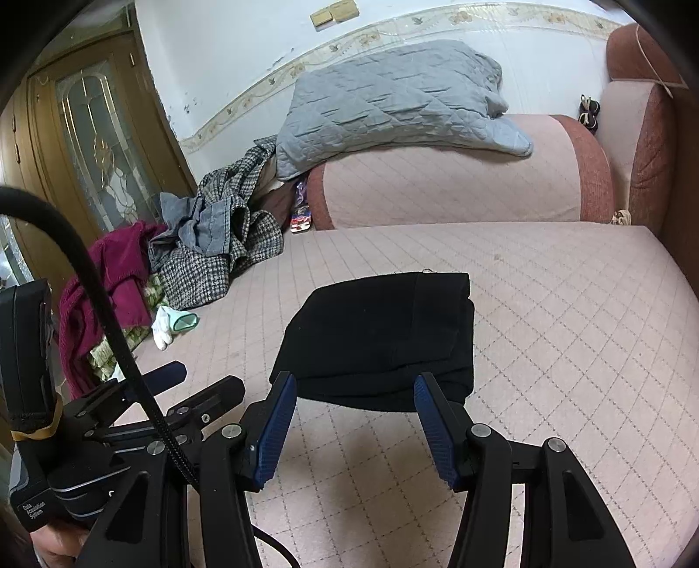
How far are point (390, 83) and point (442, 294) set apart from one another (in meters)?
0.542

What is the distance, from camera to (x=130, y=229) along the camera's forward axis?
52.5 centimetres

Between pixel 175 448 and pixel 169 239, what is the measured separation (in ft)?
2.322

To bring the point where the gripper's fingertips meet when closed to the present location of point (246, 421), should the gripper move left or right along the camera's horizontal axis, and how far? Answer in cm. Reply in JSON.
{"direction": "left", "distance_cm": 3.8}

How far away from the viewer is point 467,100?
37.2 centimetres

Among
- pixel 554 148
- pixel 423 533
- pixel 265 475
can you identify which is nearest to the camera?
pixel 265 475

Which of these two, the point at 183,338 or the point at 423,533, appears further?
the point at 183,338

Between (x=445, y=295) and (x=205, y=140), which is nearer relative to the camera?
(x=445, y=295)

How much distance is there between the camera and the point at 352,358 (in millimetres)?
248

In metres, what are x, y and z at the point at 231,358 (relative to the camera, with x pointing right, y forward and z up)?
(-0.183, 0.382, -0.075)

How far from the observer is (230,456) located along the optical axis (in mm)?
66

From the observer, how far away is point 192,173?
3.720ft

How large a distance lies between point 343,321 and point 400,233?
0.329 meters

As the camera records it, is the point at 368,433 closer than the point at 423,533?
No

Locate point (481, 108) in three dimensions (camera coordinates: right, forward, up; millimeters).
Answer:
(261, 376, 401)

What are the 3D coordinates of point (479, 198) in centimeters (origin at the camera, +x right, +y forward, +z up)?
(27.3, 48.8, 23.6)

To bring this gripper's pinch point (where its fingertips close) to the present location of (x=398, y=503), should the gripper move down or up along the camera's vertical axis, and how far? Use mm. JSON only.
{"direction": "down", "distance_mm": 117}

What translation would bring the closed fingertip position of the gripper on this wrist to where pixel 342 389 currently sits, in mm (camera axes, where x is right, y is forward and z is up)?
(-9, 120, -40)

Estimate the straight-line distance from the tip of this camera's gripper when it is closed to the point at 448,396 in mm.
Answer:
121

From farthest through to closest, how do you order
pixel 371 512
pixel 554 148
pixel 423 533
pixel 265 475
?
pixel 554 148 → pixel 371 512 → pixel 423 533 → pixel 265 475

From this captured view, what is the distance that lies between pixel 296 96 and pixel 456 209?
604mm

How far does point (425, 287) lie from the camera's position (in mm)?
266

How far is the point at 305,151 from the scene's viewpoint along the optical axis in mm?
638

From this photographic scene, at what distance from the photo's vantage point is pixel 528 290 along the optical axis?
0.298m

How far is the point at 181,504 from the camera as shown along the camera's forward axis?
5.5 centimetres

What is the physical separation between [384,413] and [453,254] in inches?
11.53

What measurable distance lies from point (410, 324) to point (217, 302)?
0.466 metres
